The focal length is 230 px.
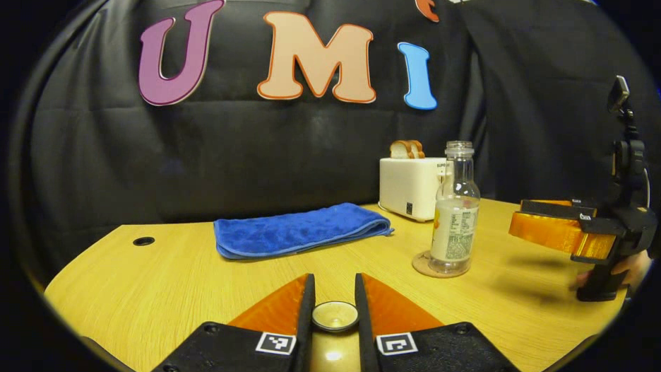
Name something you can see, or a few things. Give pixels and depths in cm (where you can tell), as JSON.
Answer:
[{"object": "folded blue towel", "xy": [301, 228], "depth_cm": 41.5}, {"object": "cream teacup", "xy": [335, 364]}, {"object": "wooden table", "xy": [167, 286], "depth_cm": 21.4}, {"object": "bottle", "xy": [453, 216], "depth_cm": 23.8}, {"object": "teacup lid", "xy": [335, 316], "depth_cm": 9.7}]

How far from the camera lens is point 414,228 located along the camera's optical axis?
45.9 cm

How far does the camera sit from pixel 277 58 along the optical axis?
47.5 cm

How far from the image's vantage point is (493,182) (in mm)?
707

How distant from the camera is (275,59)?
47.5cm

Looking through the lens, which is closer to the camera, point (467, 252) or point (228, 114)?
point (467, 252)

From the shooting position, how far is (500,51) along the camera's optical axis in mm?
517

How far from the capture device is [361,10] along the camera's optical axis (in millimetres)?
521

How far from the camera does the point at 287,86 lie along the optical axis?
504mm

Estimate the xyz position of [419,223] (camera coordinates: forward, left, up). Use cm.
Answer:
(48.7, -20.5, -9.9)

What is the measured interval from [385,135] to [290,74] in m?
0.333

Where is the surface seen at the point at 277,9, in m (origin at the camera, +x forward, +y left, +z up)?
(0.443, 0.156, 0.567)

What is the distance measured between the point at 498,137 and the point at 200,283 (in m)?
0.969

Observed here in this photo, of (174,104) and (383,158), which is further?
(383,158)

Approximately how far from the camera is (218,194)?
52.1 centimetres

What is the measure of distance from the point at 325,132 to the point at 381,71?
0.283 metres

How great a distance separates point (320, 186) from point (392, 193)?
0.194 meters

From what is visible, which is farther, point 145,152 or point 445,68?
point 445,68
